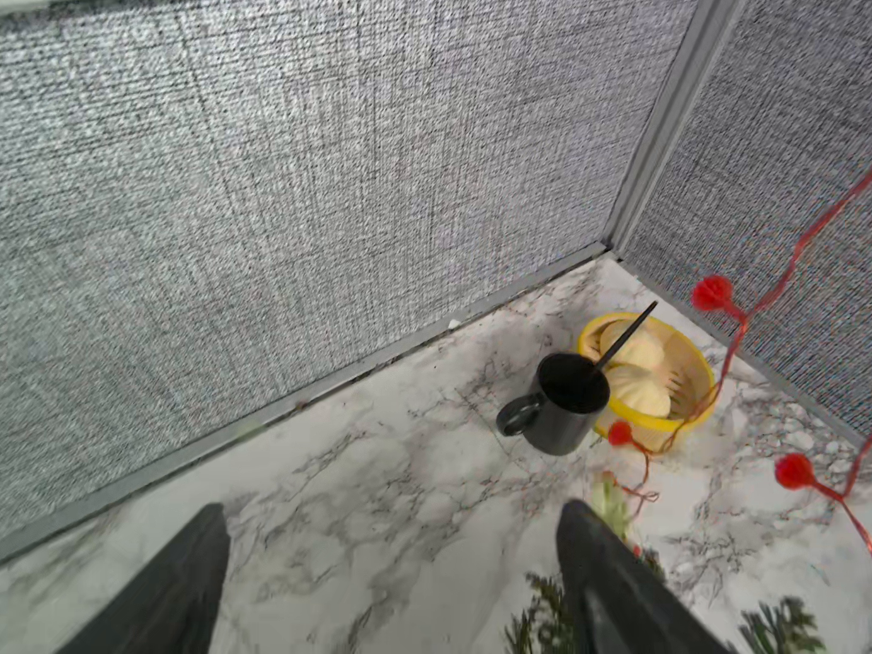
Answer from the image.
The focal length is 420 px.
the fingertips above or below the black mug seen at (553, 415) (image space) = below
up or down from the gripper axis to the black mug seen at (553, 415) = down
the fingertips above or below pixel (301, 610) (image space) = above
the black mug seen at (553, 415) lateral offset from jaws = right: 18.7 cm
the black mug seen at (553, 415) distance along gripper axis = 29.2 cm
